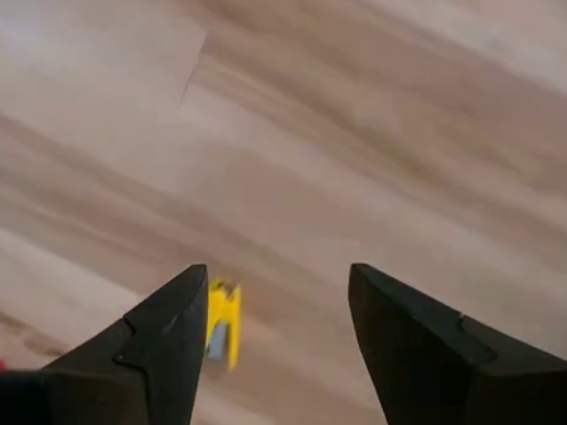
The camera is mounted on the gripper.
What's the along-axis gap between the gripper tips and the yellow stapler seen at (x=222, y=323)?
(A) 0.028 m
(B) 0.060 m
B
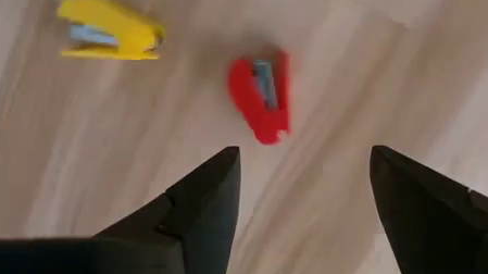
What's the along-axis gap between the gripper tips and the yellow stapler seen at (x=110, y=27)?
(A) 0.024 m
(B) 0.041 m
B
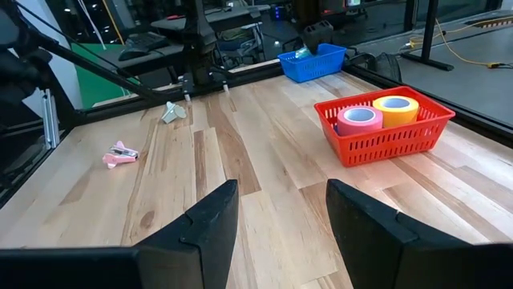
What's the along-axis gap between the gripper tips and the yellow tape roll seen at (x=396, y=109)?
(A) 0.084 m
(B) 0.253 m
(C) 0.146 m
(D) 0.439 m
B
